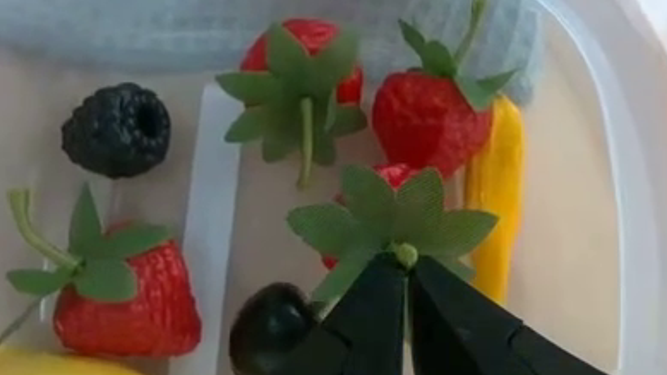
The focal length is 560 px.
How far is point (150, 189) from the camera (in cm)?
15.3
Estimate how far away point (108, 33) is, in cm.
15.2
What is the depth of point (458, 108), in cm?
13.7
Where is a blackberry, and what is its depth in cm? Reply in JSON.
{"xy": [117, 129], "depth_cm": 13.1}
